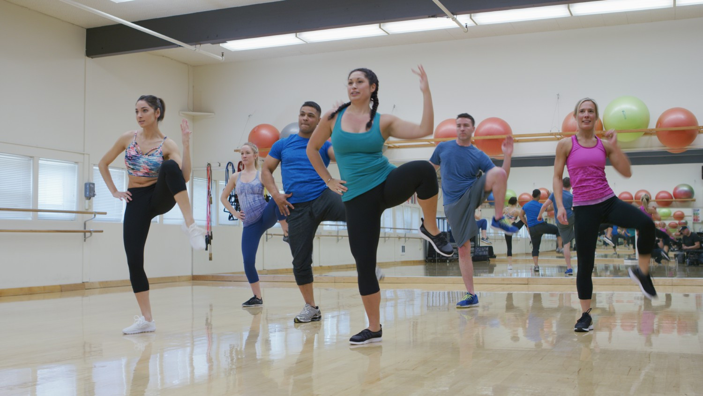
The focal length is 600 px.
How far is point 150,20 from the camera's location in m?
9.27

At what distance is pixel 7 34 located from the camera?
8352 mm

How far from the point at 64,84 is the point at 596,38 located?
8.18 metres

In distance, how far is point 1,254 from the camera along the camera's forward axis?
8.07 meters

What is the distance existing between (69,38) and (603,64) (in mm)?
8244

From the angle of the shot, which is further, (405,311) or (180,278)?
(180,278)

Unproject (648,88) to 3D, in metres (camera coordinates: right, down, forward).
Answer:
(4.35, -1.60, 8.73)

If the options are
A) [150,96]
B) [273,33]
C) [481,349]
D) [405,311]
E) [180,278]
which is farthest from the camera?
[180,278]

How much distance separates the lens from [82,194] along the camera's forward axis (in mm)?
9273

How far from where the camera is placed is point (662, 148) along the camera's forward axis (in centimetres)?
848

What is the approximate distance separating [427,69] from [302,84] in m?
2.31

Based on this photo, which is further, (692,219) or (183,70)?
(183,70)

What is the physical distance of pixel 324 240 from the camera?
34.3 feet

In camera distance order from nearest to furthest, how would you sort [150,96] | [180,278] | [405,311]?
[150,96] → [405,311] → [180,278]

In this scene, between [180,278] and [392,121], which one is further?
[180,278]

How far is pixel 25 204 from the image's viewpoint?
842 cm

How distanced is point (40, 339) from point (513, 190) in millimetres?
7216

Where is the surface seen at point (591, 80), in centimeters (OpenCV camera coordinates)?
(363, -177, 902)

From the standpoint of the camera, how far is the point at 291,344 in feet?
10.5

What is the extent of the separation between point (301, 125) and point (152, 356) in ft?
6.40

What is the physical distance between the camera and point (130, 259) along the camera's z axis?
383cm

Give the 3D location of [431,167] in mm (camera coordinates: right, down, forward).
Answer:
(404, -152, 2992)

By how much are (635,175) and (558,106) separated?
1.51 meters
